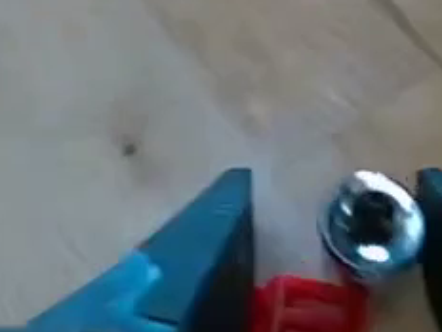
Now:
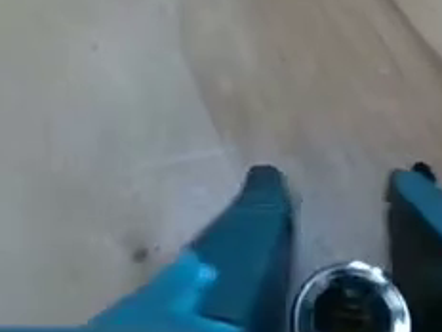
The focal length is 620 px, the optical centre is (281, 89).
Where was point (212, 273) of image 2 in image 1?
on the gripper
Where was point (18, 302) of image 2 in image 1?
[33, 205]
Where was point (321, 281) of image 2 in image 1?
moved
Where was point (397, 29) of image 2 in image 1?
out of view
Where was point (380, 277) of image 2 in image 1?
moved
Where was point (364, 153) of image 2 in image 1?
[302, 41]
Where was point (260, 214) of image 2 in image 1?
on the gripper
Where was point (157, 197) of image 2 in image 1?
[135, 105]
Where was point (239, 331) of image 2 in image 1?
on the gripper
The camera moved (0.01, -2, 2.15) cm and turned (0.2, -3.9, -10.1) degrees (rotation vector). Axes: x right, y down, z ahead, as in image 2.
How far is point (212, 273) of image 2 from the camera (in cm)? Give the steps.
In image 1: it moves with the camera, so can't triangulate
Estimated depth ≈ 6.8 cm
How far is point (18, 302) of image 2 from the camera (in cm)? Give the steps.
In image 1: (33, 205)
Lens distortion: small
Corrected for the turn = (33, 205) rotated by (-0.2, 3.9, 10.1) degrees = (64, 164)
Disparity in y = 164 − 302 = -138 px
Pixels from centre = 164 − 89 = 75 px
Depth = (focal length × move down − pixels from centre × move ahead) / disparity = (620 × (-2) − 75 × 2.15) / (-138) = (-1240 − 161.25) / (-138) = -1401.25 / (-138) = 10.2 cm
